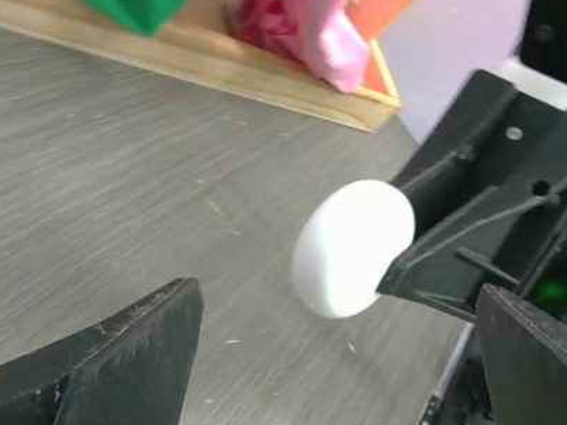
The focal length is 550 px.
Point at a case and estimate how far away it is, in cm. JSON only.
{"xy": [352, 249], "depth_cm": 17.0}
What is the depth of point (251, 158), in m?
0.512
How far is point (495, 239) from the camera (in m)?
0.230
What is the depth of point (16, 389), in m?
0.074
